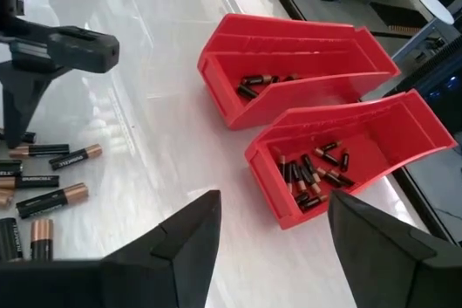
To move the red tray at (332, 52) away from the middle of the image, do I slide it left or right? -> right
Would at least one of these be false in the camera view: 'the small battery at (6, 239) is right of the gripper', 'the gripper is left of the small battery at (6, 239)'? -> yes
